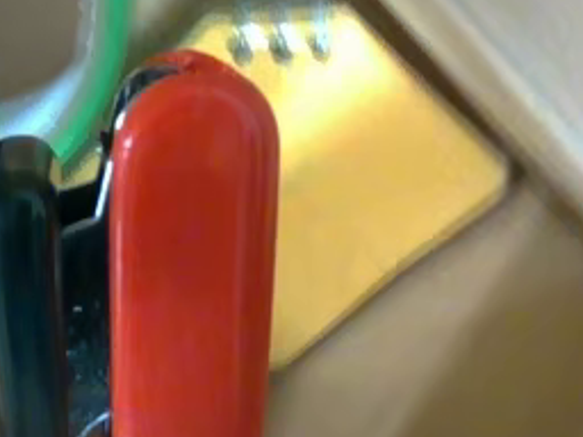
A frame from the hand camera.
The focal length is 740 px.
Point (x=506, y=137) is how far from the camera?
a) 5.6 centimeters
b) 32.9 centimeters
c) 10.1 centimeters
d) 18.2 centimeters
d)
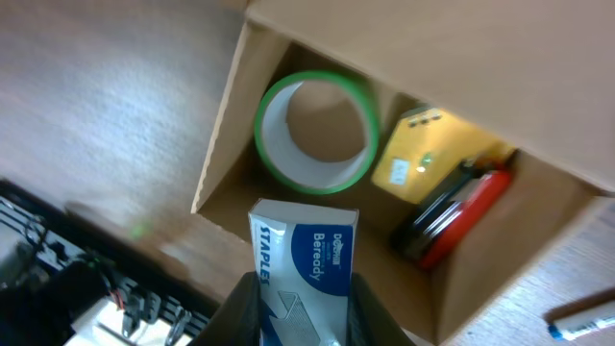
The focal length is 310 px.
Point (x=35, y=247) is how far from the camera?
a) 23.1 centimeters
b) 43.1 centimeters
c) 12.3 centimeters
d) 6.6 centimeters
b)
